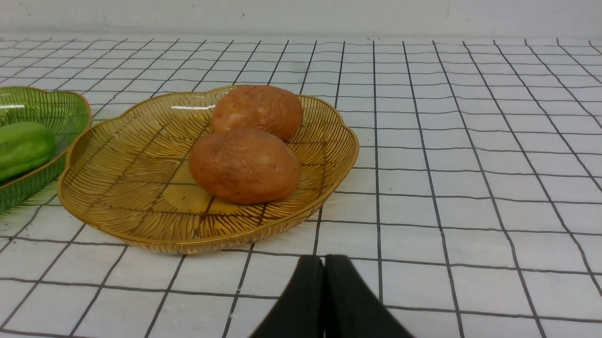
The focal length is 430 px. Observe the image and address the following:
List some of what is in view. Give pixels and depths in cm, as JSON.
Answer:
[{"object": "amber plate", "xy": [118, 155], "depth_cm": 41.1}, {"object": "potatoes", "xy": [244, 165], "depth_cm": 32.7}]

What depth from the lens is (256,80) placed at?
1.973 ft

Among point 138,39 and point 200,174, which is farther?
point 138,39

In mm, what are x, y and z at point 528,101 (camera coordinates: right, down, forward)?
(264, -92, 519)

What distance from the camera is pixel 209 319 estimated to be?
27.2cm

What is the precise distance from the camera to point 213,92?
0.466m

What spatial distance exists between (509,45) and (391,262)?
1.740 ft

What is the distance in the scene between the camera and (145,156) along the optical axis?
42.6cm

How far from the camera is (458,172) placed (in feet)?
1.311

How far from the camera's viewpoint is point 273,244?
1.068 feet

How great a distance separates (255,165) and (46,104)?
300mm

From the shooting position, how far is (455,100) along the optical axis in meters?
0.525

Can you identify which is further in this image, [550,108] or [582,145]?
[550,108]

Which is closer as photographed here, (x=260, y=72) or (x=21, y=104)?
(x=21, y=104)

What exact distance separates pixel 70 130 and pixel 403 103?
0.374 m

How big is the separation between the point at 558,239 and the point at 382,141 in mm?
188

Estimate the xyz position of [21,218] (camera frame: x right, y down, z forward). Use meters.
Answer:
(-0.243, 0.035, 0.360)

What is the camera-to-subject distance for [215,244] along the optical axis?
0.287 metres
